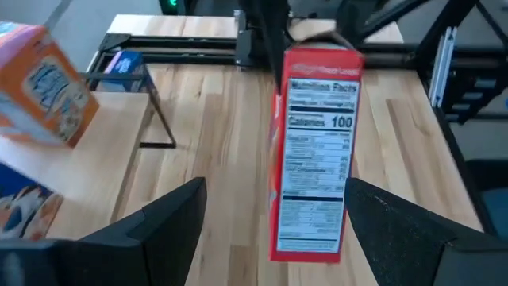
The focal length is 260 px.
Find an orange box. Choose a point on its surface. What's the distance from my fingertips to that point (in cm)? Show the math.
Where the fingertips would meet: at (279, 190), depth: about 11.0 cm
Orange box: at (48, 103), depth: about 26.8 cm
Ahead = object depth - fingertip depth = 26.8 - 11.0 = 15.8 cm
Right of the fingertips: about -22.8 cm
Down from the fingertips: about -6.3 cm
Straight-line distance = sqrt(ahead^2 + right^2 + down^2) = sqrt(15.8^2 + (-22.8)^2 + (-6.3)^2) = 28.4 cm
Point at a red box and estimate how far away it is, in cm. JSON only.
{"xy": [314, 107], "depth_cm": 13.3}
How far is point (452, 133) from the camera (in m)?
0.514
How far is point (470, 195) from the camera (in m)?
0.444
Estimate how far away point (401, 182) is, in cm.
45.6
